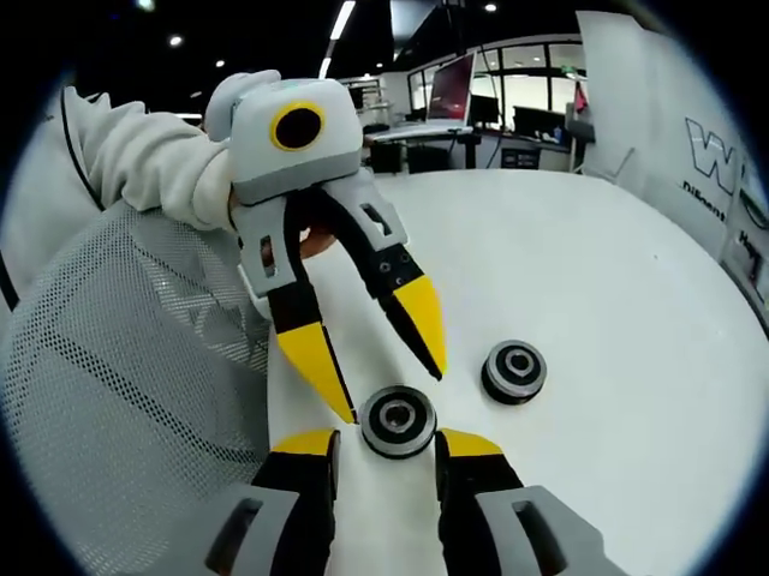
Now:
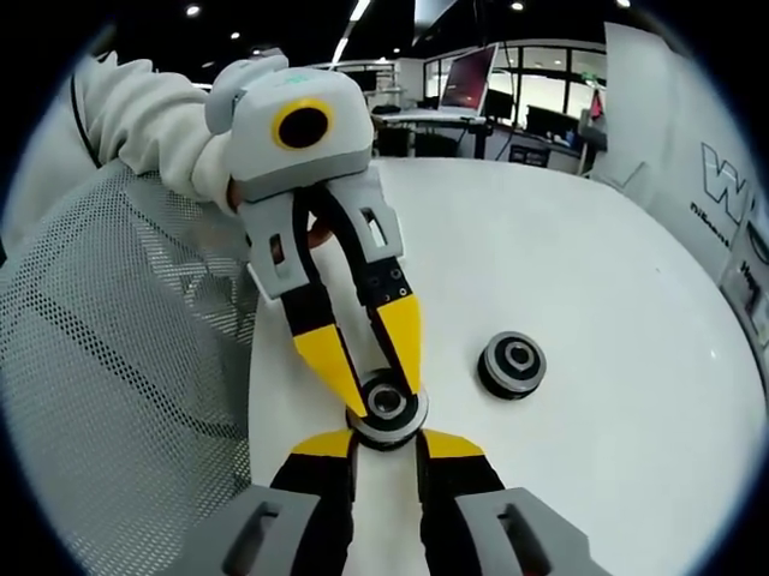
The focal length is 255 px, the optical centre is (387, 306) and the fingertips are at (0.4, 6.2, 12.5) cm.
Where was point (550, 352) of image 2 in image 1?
[551, 355]
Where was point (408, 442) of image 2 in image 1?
[422, 450]
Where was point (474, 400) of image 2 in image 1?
[479, 407]
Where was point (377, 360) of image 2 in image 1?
[386, 380]
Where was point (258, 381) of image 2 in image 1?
[275, 403]
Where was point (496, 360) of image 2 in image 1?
[498, 369]
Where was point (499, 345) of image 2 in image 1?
[499, 354]
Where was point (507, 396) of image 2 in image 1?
[511, 401]
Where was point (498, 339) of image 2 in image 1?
[498, 348]
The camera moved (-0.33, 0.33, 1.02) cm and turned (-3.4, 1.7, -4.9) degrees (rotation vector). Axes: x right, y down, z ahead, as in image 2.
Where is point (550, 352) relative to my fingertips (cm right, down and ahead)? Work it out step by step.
In image 1: (551, 355)
Lens distortion: large, but it mostly cancels out here
Corrected for the turn = (551, 355) rotated by (3.4, -1.7, 4.9) degrees = (535, 352)
Parallax in x = 535 - 550 = -15 px
Pixels from centre = 535 - 387 = 148 px
Depth = (focal length × move right - pixels from centre × move ahead) / parallax = (255 × (-0.33) - 148 × 1.02) / (-15) = (-84.15 - 150.96) / (-15) = -235.11 / (-15) = 15.7 cm
Right of the camera ≈ 11.9 cm
Down from the camera ≈ 3.3 cm
Offset = (right, down, depth) - fingertips = (11.9, 3.3, 15.7) - (0.4, 6.2, 12.5) = (11.5, -2.9, 3.2) cm
Between the fingers? no
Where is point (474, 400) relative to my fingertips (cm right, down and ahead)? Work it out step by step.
In image 1: (479, 407)
Lens distortion: too large to triangulate
Depth by eye ≈ 13.9 cm
Right of the camera ≈ 5.1 cm
Down from the camera ≈ 5.6 cm
Offset = (right, down, depth) - fingertips = (5.1, 5.6, 13.9) - (0.4, 6.2, 12.5) = (4.7, -0.6, 1.4) cm
Between the fingers? maybe
